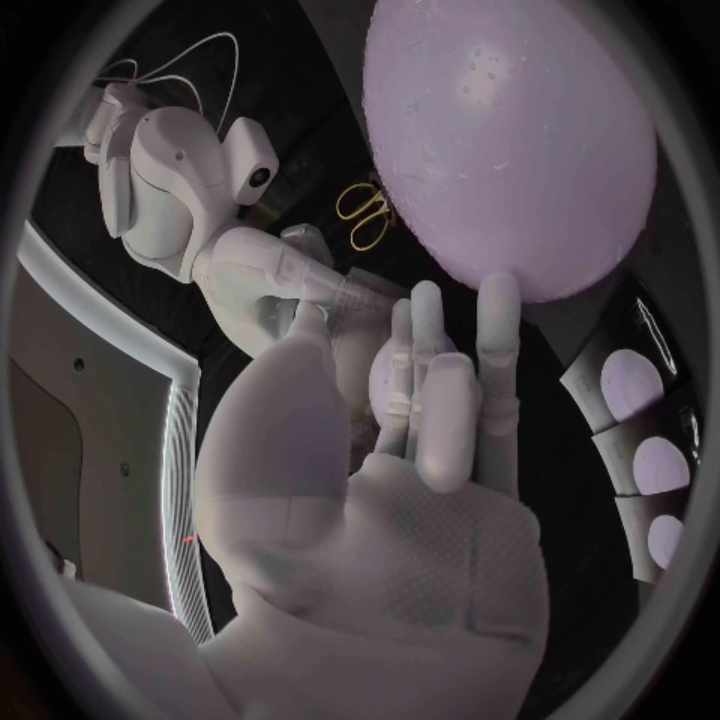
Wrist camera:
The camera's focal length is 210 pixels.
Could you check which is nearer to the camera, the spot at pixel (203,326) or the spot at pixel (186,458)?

Checking the spot at pixel (203,326) against the spot at pixel (186,458), the one with less depth is the spot at pixel (186,458).

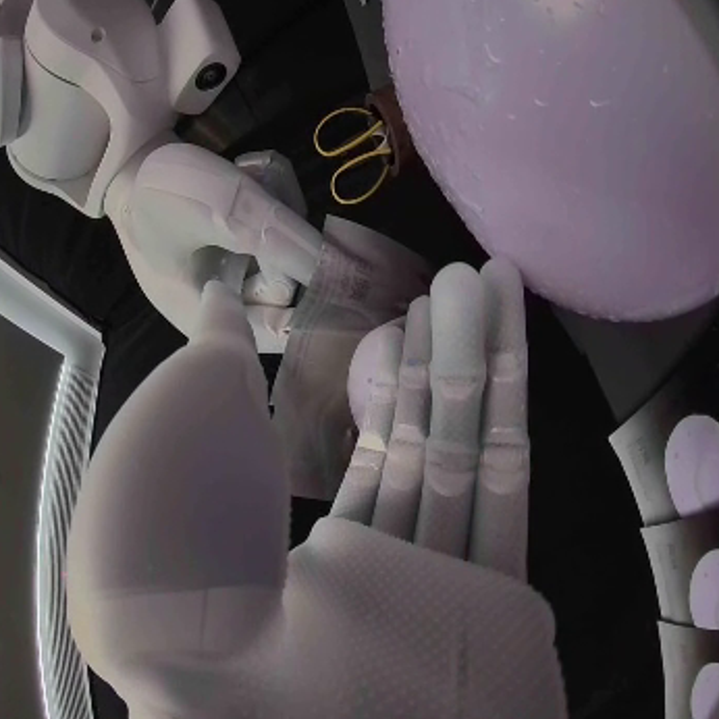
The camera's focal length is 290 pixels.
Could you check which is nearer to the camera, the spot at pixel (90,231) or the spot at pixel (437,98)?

Checking the spot at pixel (90,231) against the spot at pixel (437,98), the one with less depth is the spot at pixel (437,98).

